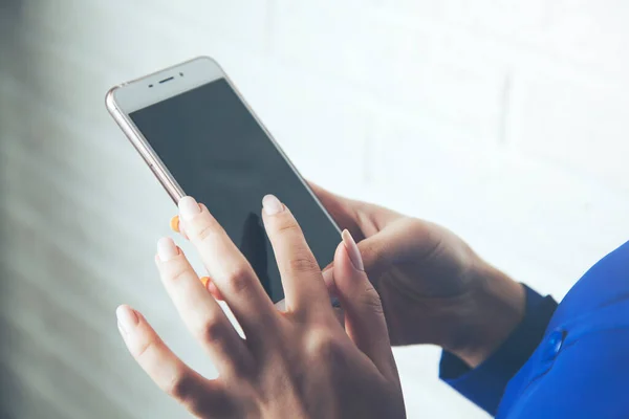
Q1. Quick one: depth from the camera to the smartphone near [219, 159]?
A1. 0.52 m

